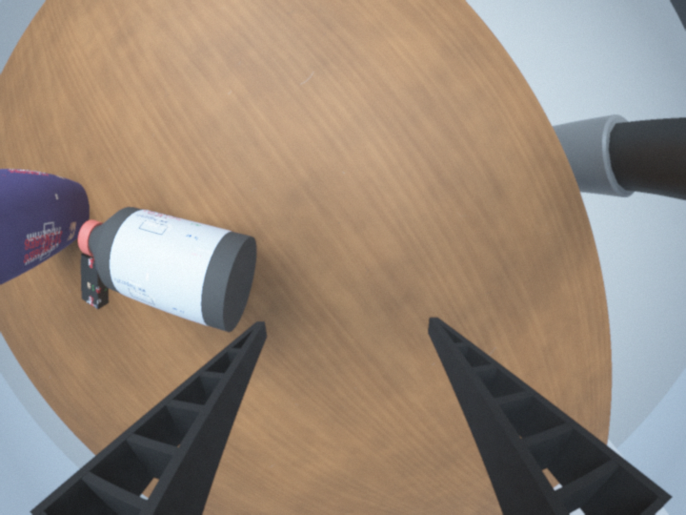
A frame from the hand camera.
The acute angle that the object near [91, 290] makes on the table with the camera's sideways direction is 70°.
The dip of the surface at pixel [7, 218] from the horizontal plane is 88°.
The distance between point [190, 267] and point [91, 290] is 0.170 meters.
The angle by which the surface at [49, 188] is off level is 82°.
